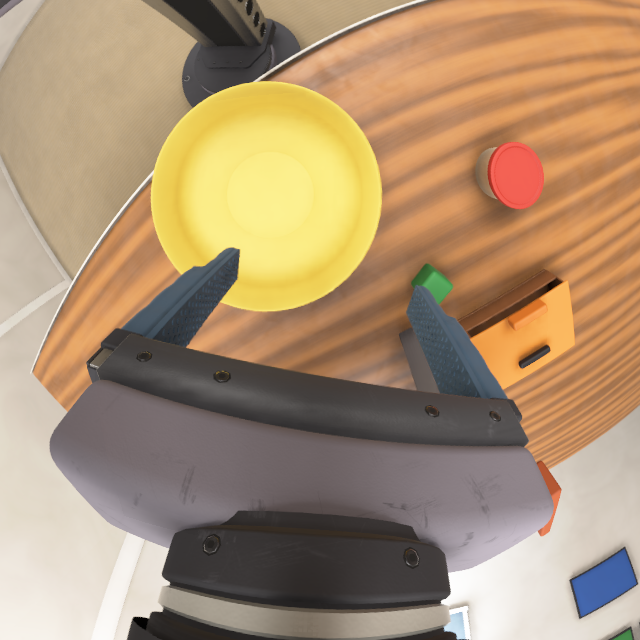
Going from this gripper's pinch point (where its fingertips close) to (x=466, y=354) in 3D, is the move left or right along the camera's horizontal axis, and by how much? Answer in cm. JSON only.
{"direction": "right", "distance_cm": 6.7}

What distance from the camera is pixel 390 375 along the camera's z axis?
47.8 centimetres

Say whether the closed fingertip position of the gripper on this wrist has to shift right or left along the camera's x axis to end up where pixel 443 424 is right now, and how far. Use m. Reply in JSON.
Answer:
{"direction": "right", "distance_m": 0.029}

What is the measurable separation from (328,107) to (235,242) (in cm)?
20.6

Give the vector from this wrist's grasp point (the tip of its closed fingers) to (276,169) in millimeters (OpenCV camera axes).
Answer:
(-58, -157, 115)

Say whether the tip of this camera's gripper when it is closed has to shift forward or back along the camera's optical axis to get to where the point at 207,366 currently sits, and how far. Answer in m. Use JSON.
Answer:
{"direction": "back", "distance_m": 0.133}

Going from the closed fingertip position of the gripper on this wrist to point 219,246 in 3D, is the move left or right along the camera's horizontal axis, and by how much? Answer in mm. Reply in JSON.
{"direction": "left", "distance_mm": 137}

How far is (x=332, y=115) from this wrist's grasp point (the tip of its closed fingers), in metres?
0.18

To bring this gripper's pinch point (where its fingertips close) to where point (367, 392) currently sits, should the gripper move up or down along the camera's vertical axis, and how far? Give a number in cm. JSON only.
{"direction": "down", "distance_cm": 4.8}

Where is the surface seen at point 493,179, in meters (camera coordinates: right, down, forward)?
(0.201, -0.162, 0.266)

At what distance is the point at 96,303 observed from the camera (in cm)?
43.4

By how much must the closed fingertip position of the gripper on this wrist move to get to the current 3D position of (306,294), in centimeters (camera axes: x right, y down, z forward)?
(-2.0, -0.2, 13.3)

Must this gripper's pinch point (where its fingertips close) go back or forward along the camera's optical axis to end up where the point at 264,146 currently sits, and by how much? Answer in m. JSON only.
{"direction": "forward", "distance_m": 0.098}

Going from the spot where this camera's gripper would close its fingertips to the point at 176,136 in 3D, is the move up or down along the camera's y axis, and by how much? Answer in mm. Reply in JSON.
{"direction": "up", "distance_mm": 173}

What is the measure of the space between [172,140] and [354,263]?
25.0cm

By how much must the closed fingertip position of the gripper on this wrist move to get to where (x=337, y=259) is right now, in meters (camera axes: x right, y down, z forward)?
(0.016, -0.044, 0.132)

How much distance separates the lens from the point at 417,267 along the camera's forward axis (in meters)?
0.38

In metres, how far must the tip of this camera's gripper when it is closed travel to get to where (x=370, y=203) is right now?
0.14

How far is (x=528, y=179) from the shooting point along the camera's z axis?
10.25 inches

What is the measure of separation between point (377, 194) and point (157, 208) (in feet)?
0.82
